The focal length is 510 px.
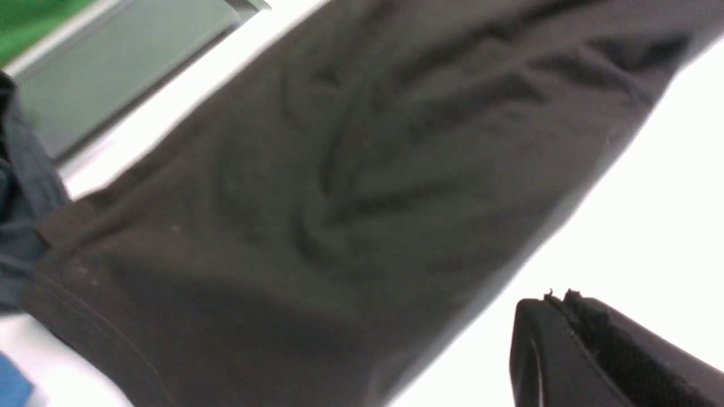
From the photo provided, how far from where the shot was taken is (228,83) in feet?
1.242

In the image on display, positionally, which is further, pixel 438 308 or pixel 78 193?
pixel 78 193

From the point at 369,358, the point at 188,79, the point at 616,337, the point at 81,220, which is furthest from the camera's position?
the point at 188,79

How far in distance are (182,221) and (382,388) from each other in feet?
0.552

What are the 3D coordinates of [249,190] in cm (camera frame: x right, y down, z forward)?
(-7.6, -1.3, 34.2)

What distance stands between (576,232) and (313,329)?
166 mm

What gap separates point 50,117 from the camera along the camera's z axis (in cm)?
38.5

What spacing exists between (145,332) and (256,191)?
109 millimetres

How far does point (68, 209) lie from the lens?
0.344 m

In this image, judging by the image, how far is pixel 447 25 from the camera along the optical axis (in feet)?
1.229

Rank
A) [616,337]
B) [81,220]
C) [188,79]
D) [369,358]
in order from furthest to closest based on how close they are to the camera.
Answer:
1. [188,79]
2. [81,220]
3. [369,358]
4. [616,337]

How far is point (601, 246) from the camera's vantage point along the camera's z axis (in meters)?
0.300

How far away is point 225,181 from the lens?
1.139 feet

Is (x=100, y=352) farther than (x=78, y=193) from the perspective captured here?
No

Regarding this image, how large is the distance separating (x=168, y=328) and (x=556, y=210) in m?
0.245

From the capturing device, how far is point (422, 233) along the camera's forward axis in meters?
0.313

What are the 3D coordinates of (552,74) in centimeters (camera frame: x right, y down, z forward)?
(12.6, -9.1, 34.3)

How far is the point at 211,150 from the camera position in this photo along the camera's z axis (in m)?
0.358

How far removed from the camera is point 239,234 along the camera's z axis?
0.330m

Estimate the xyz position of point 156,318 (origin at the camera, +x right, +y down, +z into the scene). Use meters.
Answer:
(-0.126, 0.066, 0.312)

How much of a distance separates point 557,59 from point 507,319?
17.8cm

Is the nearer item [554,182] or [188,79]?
[554,182]

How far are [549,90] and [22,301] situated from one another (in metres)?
0.365
